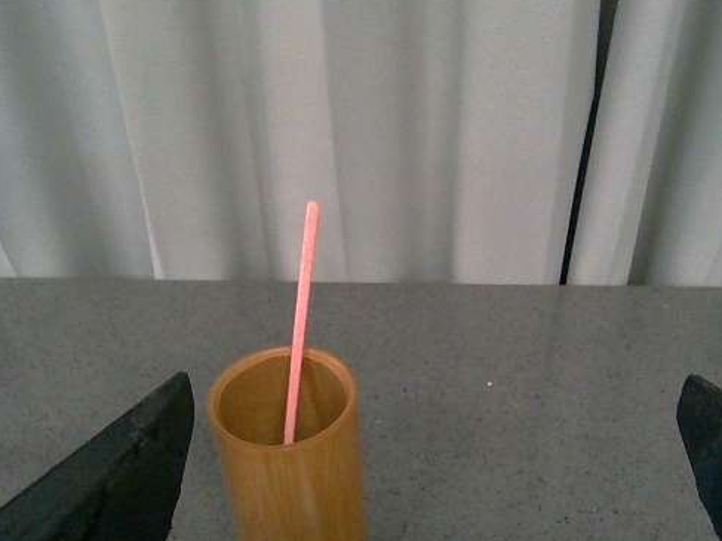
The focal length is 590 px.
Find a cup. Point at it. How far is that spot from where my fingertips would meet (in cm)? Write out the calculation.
Where the fingertips would meet: pixel (421, 390), depth ≈ 10.0 cm
Cup: pixel (294, 494), depth ≈ 29.9 cm
Forward = object depth - fingertip depth = 29.9 - 10.0 = 19.9 cm
Right of the fingertips ≈ -4.9 cm
Down from the fingertips ≈ 9.8 cm
Straight-line distance = √(forward² + right² + down²) = √(19.9² + (-4.9)² + 9.8²) = 22.7 cm
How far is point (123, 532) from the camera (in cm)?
7.9
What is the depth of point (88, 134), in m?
0.628
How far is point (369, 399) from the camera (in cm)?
50.2
